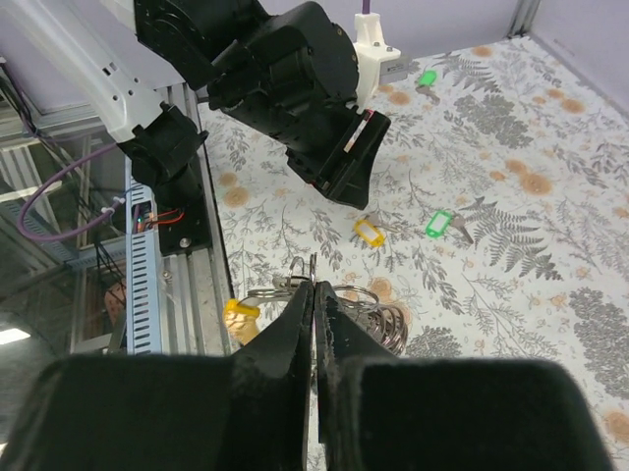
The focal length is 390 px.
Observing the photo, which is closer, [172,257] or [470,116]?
[172,257]

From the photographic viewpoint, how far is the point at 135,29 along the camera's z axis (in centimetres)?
29.4

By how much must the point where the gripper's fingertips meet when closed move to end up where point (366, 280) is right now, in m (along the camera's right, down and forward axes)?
(0.062, 0.033, 0.344)

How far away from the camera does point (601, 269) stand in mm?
490

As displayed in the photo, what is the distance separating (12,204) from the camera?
2.114 feet

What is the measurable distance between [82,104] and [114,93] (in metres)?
0.390

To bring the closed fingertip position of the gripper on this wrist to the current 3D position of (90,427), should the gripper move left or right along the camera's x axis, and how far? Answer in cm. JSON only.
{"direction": "left", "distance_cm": 1.8}

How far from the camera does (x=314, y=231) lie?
0.539 metres

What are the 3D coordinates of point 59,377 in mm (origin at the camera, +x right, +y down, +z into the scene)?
(-23, 12, 33)

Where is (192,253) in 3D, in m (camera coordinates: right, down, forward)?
(-0.172, 0.019, 0.527)

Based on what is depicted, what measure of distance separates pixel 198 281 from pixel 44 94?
50.0 centimetres

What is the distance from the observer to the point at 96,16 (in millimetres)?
625

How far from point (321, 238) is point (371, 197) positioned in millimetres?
104

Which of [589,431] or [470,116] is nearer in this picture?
[589,431]

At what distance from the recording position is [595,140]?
622 mm

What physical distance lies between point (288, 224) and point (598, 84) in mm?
641

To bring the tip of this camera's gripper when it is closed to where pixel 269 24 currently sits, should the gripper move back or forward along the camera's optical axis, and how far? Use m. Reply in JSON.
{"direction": "forward", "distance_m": 0.131}

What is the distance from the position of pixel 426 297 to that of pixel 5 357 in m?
0.591

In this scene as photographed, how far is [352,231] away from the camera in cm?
53.7

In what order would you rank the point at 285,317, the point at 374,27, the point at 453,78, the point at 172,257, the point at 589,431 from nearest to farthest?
the point at 589,431, the point at 285,317, the point at 374,27, the point at 172,257, the point at 453,78

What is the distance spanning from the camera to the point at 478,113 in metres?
0.670

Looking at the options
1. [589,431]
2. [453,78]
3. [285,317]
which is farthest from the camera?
[453,78]

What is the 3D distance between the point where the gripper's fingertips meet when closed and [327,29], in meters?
0.203

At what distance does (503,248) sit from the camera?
0.512m

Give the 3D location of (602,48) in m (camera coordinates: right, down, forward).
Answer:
(0.523, -0.352, 0.698)

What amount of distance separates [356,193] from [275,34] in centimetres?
20.6

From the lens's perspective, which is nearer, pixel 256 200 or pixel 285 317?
pixel 285 317
